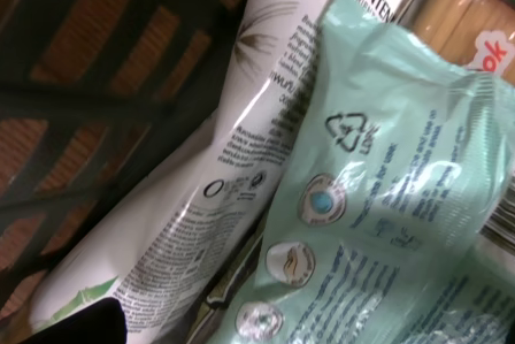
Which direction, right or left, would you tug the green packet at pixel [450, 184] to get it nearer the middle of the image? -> left
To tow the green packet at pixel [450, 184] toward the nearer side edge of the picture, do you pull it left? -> no
